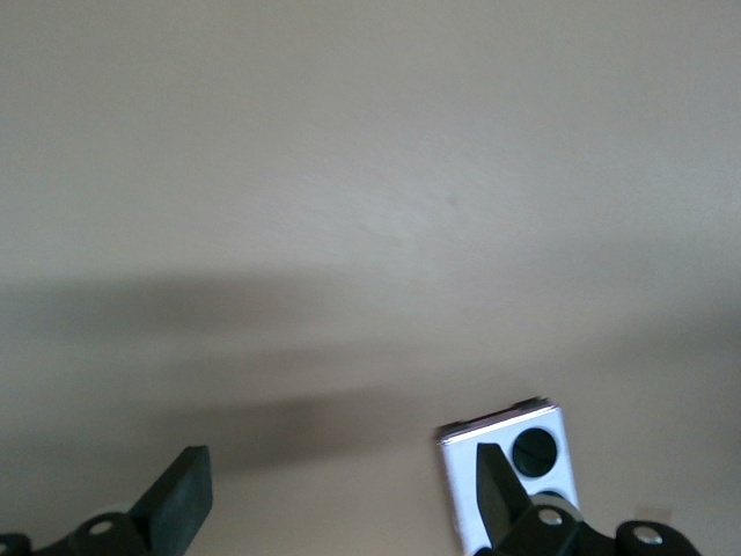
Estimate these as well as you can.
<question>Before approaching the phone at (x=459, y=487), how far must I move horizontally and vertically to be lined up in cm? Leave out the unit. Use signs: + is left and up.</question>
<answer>[-6.0, -6.6]</answer>
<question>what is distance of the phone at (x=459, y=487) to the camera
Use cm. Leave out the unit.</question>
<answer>26.2</answer>
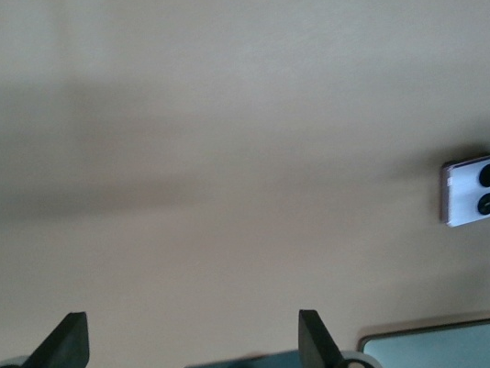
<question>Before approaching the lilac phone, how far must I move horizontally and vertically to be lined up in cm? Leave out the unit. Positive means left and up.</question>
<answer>[-33.5, +2.9]</answer>
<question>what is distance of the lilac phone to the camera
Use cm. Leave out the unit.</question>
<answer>44.5</answer>
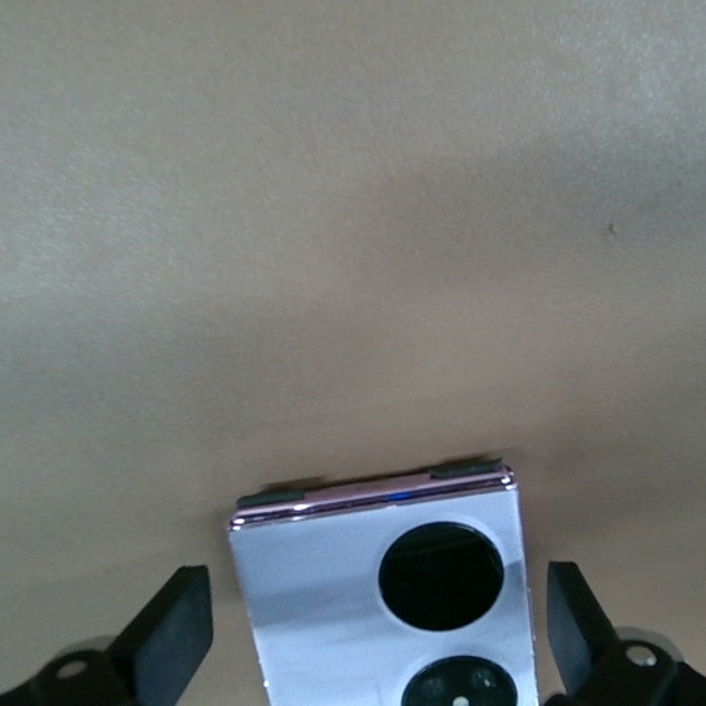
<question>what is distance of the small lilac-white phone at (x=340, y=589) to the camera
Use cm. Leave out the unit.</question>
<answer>14.8</answer>
